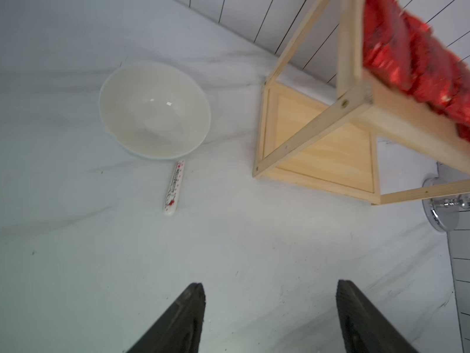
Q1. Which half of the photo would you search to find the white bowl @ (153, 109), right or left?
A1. left

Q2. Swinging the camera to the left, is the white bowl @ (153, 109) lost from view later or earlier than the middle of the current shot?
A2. later

